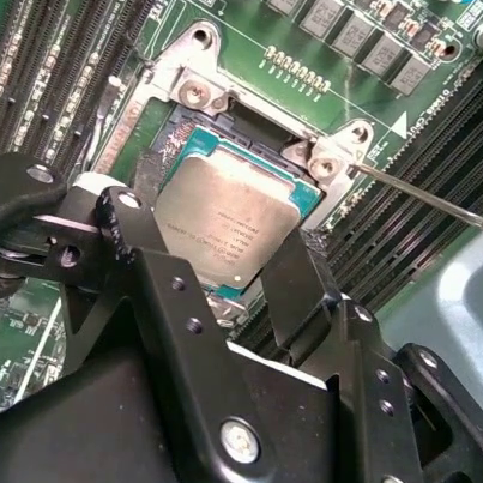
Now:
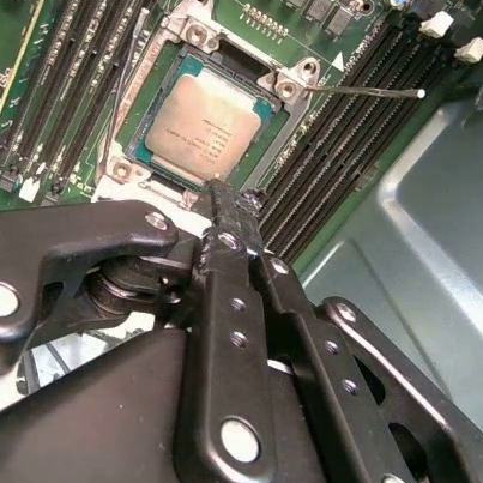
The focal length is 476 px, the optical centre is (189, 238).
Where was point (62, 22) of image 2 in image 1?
out of view
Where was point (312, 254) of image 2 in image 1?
hidden
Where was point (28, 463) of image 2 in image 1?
on the gripper
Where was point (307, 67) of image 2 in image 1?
[354, 133]
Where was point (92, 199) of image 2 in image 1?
hidden
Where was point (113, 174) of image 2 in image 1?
hidden
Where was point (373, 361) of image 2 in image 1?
on the gripper
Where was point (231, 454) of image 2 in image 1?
on the gripper
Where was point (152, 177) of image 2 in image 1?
hidden
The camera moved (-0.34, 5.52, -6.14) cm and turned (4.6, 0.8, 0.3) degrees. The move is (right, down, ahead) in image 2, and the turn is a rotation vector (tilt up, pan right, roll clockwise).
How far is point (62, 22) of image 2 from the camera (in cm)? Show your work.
Same point in image 1: out of view, so can't triangulate
Estimated depth ≈ 19.6 cm
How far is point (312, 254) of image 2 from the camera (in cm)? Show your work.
Same point in image 1: hidden, so can't triangulate
Estimated depth ≈ 25.6 cm
